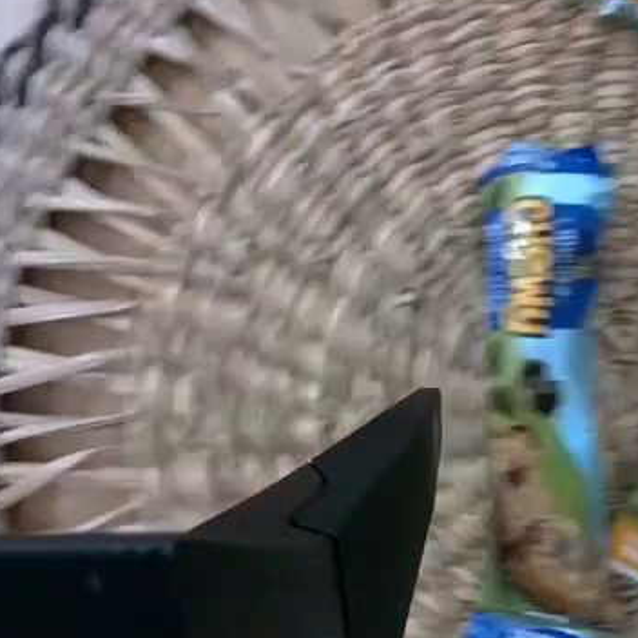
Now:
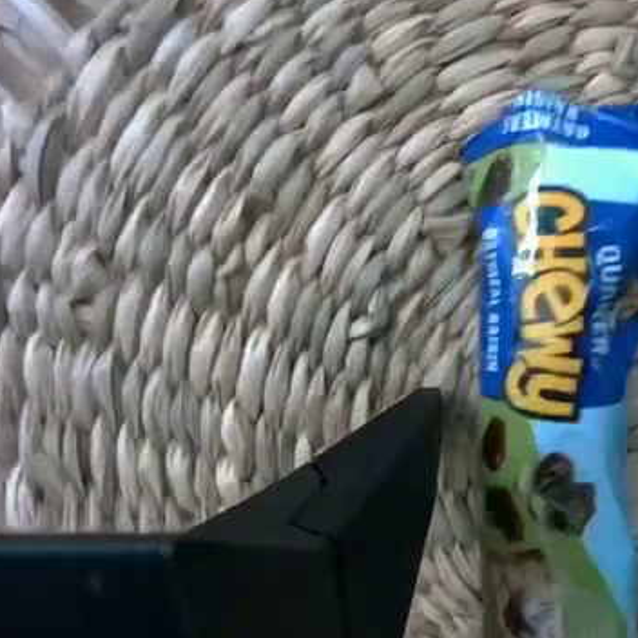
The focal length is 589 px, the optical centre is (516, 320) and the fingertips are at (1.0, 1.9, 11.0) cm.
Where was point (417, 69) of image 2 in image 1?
[450, 137]
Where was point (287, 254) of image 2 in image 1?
[362, 250]
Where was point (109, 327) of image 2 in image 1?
[250, 289]
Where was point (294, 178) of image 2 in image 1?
[369, 203]
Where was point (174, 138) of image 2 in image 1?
[300, 177]
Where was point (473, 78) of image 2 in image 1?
[486, 143]
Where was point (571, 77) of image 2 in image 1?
[551, 142]
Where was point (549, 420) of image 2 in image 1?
[532, 337]
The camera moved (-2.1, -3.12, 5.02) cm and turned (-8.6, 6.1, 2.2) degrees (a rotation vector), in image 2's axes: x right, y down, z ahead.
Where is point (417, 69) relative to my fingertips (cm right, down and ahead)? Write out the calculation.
In image 1: (450, 137)
Lens distortion: small
Without the rotation = (450, 137) rotated by (8.6, -6.1, -2.2) degrees = (370, 34)
Disparity in x = 370 - 417 = -47 px
Pixels from centre = 370 - 516 = -146 px
Depth = (focal length · move right - pixels from centre · move ahead) / disparity = (589 · (-2.1) - (-146) · 5.02) / (-47) = (-1236.9 - (-732.92)) / (-47) = -503.98 / (-47) = 10.7 cm
Right of the camera = (x - centre x) · depth / focal length = (417 - 516) · 10.7 / 589 = -1.8 cm
Down from the camera = (y - centre y) · depth / focal length = (69 - 320) · 10.7 / 589 = -4.6 cm
From the fingertips = (right, down, depth) - fingertips = (-1.8, -4.6, 10.7) - (1.0, 1.9, 11.0) = (-2.8, -6.5, -0.3) cm
Between the fingers? no
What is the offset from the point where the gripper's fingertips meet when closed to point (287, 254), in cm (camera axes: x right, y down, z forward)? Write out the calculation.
In image 1: (362, 250)
Lens distortion: small
Without the rotation = (362, 250) rotated by (8.6, -6.1, -2.2) degrees = (282, 161)
Disparity in y = 161 - 254 = -93 px
Pixels from centre = 161 - 320 = -159 px
Depth = (focal length · move down - pixels from centre · move ahead) / disparity = (589 · (-3.12) - (-159) · 5.02) / (-93) = (-1837.68 - (-798.18)) / (-93) = -1039.5 / (-93) = 11.2 cm
Right of the camera = (x - centre x) · depth / focal length = (287 - 516) · 11.2 / 589 = -4.4 cm
Down from the camera = (y - centre y) · depth / focal length = (254 - 320) · 11.2 / 589 = -1.3 cm
From the fingertips = (right, down, depth) - fingertips = (-4.4, -1.3, 11.2) - (1.0, 1.9, 11.0) = (-5.4, -3.2, 0.2) cm
Between the fingers? no
